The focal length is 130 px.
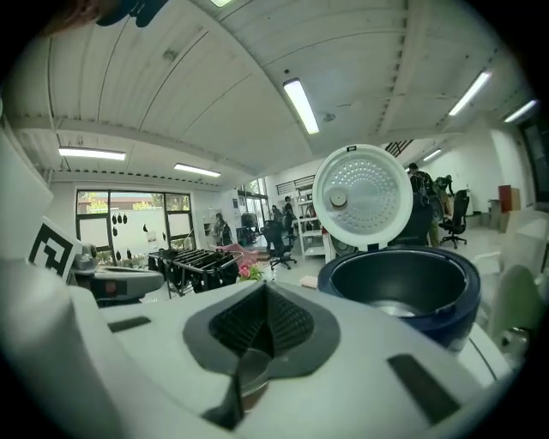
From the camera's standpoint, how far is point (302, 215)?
346.8 centimetres

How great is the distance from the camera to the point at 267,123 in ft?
6.728

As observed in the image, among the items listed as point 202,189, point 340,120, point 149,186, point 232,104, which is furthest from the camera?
point 202,189

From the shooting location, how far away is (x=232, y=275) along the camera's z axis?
38.21 inches

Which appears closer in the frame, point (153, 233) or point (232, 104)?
point (232, 104)

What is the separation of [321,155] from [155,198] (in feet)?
16.359

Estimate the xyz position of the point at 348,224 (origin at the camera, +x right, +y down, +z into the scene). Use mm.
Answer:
(215, 13, 306)

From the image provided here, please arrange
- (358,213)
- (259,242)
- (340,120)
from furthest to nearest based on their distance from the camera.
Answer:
(259,242), (340,120), (358,213)

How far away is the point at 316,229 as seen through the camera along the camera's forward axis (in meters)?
3.505

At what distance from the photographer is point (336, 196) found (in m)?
0.312

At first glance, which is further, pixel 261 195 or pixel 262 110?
pixel 261 195

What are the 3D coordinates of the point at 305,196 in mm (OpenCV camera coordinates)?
(1021, -587, 3264)

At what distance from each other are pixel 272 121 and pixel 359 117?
1845 mm

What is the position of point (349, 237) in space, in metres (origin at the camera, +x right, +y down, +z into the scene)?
(0.212, 0.048, 0.297)

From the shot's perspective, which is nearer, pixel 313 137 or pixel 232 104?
pixel 232 104

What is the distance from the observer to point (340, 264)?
9.69 inches

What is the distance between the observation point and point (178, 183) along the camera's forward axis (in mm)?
3656

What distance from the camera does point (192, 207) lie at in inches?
159.48

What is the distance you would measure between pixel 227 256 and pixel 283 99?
2.119 meters

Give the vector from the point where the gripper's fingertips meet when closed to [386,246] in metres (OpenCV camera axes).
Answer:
(0.301, 0.014, 0.142)

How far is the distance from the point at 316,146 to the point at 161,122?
343.7cm

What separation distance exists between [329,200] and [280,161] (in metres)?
3.823

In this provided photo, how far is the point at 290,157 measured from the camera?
3.518m

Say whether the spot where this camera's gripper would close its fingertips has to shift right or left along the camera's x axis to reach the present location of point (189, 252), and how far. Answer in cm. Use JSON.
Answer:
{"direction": "left", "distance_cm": 86.1}

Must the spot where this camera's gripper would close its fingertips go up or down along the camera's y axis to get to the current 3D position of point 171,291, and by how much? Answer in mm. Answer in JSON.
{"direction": "down", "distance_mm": 756}

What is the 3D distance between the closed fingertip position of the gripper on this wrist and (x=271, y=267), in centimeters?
299.0

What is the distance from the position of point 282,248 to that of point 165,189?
388.2cm
